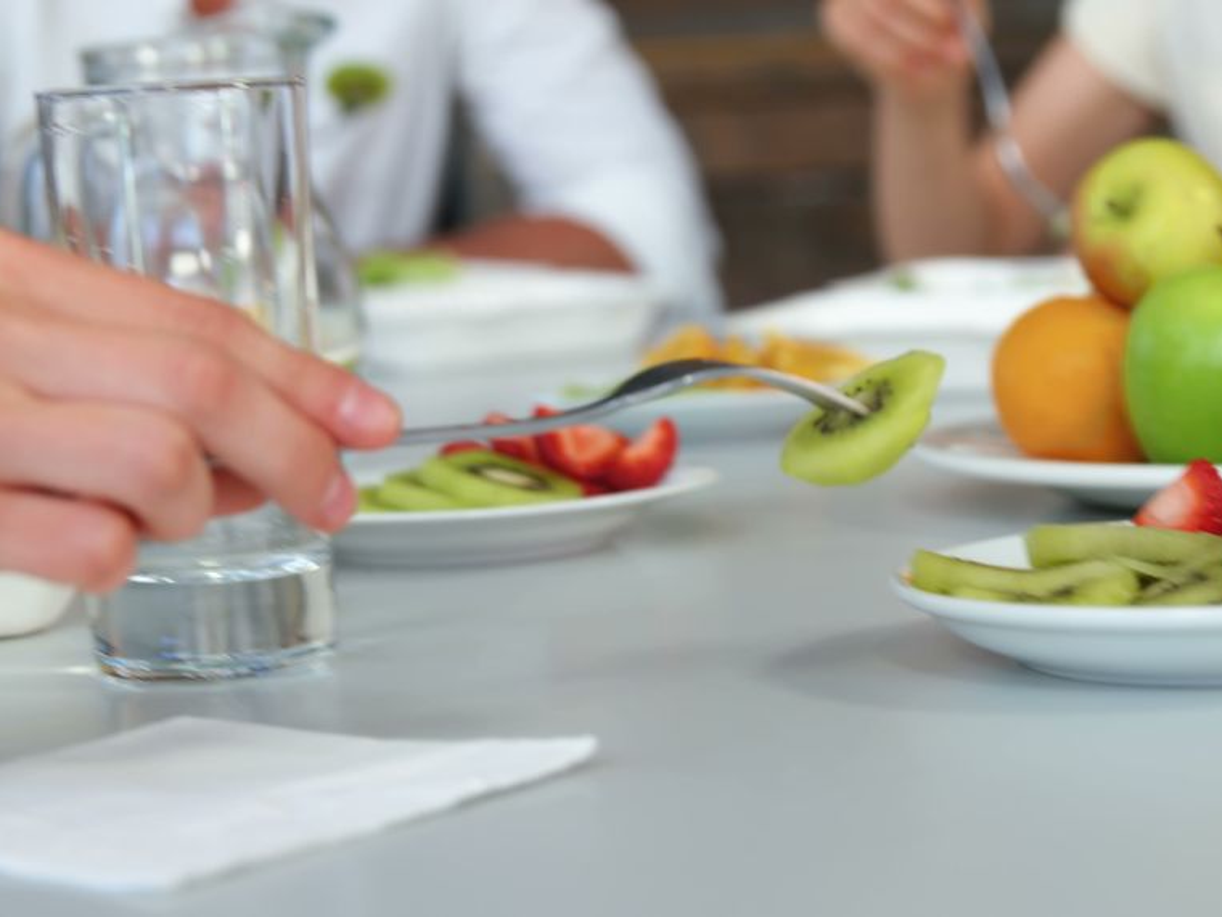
is the drinking glass of water seen at (240,256) thinner than 10 centimetres across
Answer yes or no.
Answer: yes
Estimate depth: the plate with fruit slices seen at (515,497). (Unit: centimeters)
Answer: It's 109.5 centimetres away.
Determine the length of the drinking glass of water seen at (240,256). (Unit: centimeters)
Answer: 16.9 centimetres or so.
Tell me the distance from the camera to the drinking glass of water seen at (240,256). (Unit: centimeters)
Answer: Depth: 97.4 centimetres.
